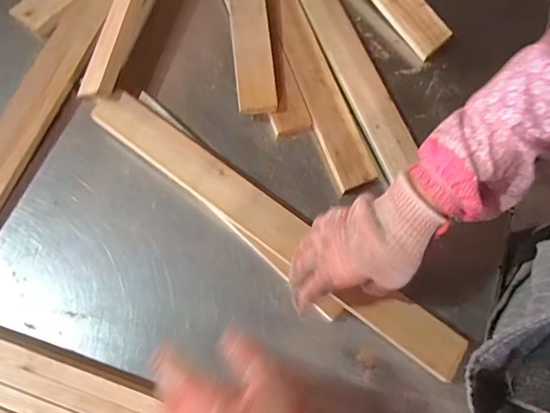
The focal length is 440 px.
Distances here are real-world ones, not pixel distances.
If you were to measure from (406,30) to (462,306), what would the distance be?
0.396 metres

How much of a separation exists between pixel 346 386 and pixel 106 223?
353 mm

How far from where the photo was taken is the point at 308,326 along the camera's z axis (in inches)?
20.72

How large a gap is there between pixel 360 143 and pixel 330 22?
190 mm

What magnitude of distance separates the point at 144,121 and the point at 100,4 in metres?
0.223

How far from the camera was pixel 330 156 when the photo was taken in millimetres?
581

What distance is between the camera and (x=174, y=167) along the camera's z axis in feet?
1.760

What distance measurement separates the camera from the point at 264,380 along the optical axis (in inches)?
13.35

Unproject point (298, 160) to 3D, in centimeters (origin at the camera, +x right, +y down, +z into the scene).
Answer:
(3.1, -6.2, 59.2)

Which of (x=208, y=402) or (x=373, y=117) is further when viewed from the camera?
(x=373, y=117)

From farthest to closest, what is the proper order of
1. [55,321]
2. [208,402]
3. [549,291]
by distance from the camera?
1. [55,321]
2. [208,402]
3. [549,291]

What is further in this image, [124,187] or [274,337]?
[124,187]

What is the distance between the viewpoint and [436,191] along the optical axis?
0.384m

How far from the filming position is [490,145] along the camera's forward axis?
36.7 centimetres

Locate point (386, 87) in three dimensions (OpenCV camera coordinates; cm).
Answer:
(15.6, -16.5, 61.3)

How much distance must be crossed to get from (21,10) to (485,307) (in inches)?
29.04

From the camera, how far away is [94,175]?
0.574 metres

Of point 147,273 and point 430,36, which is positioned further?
point 430,36

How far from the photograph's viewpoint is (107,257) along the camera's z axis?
54.3 centimetres

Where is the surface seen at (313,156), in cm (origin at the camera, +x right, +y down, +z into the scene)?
(5.2, -6.7, 59.2)

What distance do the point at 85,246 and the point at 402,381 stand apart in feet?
1.352

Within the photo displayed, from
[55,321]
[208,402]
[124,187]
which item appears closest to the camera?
[208,402]

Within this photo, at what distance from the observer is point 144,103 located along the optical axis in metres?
0.581
